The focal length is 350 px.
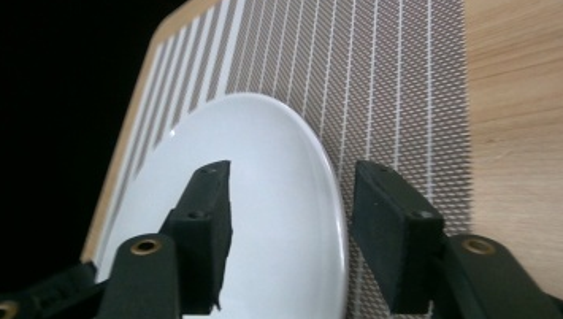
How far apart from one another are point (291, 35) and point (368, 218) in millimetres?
155

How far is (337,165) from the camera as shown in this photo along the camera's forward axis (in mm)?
156

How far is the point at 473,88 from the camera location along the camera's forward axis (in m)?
0.128

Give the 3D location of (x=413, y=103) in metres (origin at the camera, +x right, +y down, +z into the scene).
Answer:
(0.053, -0.022, 0.142)

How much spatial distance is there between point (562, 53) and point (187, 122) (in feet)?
0.630

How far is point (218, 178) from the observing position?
92 mm

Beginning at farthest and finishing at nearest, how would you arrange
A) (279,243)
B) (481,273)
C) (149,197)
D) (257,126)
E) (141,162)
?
(141,162) > (149,197) > (257,126) > (279,243) > (481,273)

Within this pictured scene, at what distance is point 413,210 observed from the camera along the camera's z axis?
7.4cm

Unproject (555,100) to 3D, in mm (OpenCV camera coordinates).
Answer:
(84, -18, 110)

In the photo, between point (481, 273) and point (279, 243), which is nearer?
point (481, 273)

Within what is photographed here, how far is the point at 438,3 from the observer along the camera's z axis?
0.497 feet

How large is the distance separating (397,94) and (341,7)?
7.4 cm

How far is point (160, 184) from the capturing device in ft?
0.796

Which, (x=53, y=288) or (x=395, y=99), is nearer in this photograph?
(x=395, y=99)

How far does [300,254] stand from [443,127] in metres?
0.077

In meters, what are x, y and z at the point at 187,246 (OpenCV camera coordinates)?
(-0.020, 0.019, 0.073)

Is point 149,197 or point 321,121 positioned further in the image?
point 149,197

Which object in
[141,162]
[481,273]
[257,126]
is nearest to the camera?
[481,273]

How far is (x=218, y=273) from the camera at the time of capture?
7.9 cm

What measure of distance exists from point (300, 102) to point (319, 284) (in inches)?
3.73

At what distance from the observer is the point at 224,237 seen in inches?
3.45

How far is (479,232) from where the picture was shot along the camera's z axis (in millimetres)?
110

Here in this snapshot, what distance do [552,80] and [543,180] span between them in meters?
0.033
